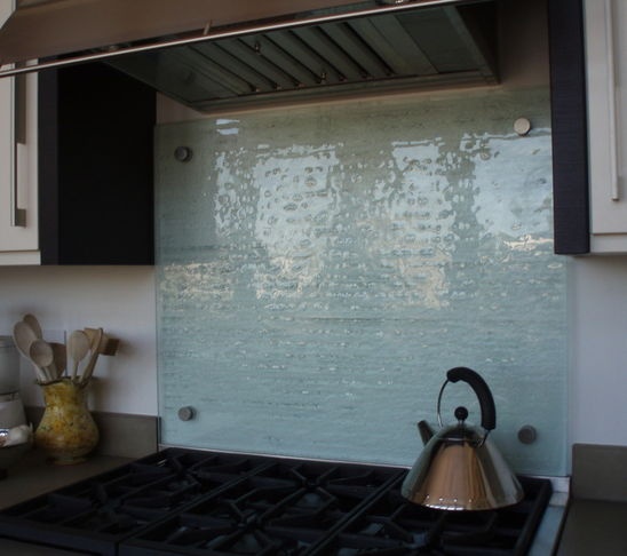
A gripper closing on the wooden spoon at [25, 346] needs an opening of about five centimetres.
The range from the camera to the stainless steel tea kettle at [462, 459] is one hundred ninety-eight centimetres.
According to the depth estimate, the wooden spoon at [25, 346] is two hundred fifty-seven centimetres from the camera.
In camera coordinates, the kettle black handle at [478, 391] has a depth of two hundred four centimetres.
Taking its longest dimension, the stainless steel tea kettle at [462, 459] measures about twenty-four centimetres.
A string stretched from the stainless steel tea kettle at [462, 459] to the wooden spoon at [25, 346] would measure one hundred eight centimetres.
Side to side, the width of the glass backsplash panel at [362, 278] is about eighty-one centimetres.
